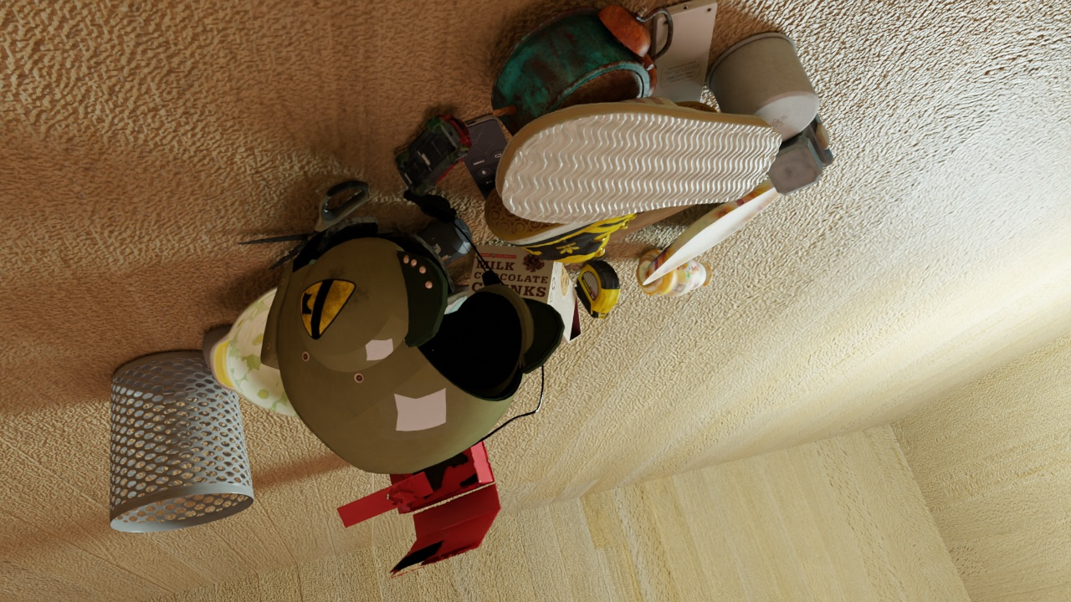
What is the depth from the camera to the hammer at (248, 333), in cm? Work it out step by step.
Edge pixels: (223, 383), (468, 287)
Physical size across the line of sight: about 32.9 cm
Size in pixels = sqrt((468 - 223)^2 + (383 - 287)^2) = 263 px
Focal length: about 770 px
Distance = focal length * physical size / size in pixels = 770 * 32.9 / 263 = 96.3 cm
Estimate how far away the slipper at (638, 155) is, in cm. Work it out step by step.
Edge pixels: (495, 175), (780, 139)
Physical size across the line of sight: about 23.4 cm
Size in pixels = sqrt((780 - 495)^2 + (175 - 139)^2) = 287 px
Distance = focal length * physical size / size in pixels = 770 * 23.4 / 287 = 62.8 cm
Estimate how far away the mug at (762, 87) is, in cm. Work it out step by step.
Edge pixels: (739, 42), (787, 139)
Physical size across the line of sight: about 10.0 cm
Size in pixels = sqrt((787 - 739)^2 + (139 - 42)^2) = 108 px
Distance = focal length * physical size / size in pixels = 770 * 10.0 / 108 = 71.3 cm
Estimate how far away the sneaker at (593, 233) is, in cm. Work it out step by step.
Edge pixels: (484, 216), (715, 110)
Physical size across the line of sight: about 25.3 cm
Size in pixels = sqrt((715 - 484)^2 + (216 - 110)^2) = 254 px
Distance = focal length * physical size / size in pixels = 770 * 25.3 / 254 = 76.7 cm
